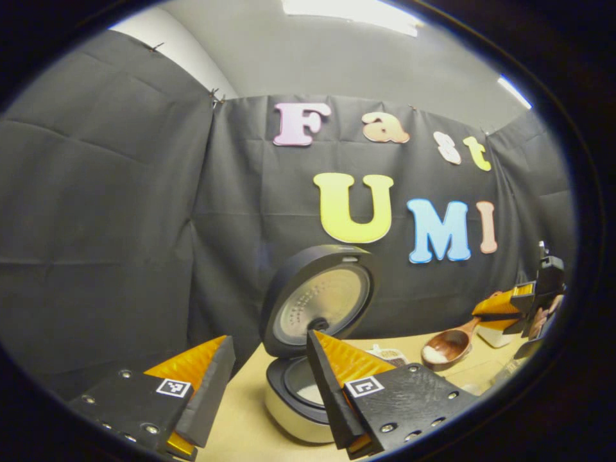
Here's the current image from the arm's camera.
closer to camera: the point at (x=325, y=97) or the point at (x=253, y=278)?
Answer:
the point at (x=253, y=278)
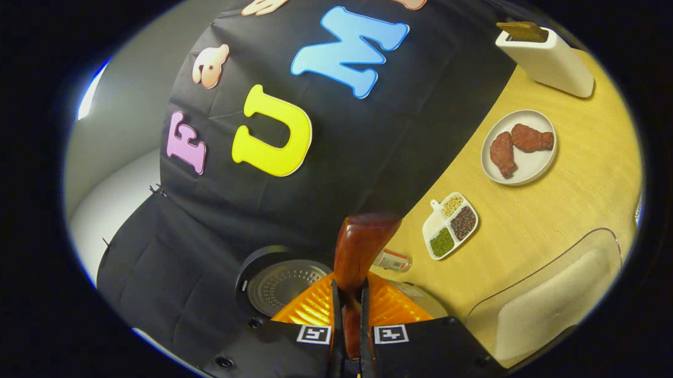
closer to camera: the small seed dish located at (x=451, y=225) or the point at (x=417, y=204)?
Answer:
the small seed dish located at (x=451, y=225)
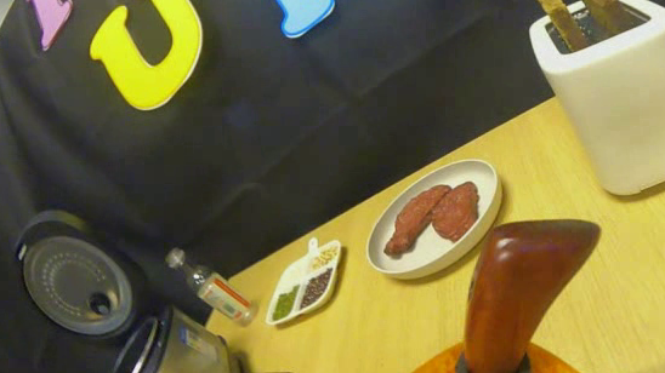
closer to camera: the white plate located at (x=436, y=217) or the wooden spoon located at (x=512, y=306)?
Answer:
the wooden spoon
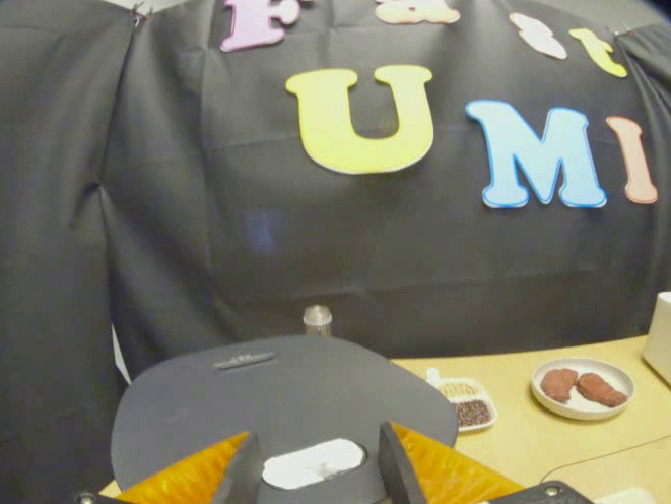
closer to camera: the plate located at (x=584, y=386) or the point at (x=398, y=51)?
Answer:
the plate located at (x=584, y=386)
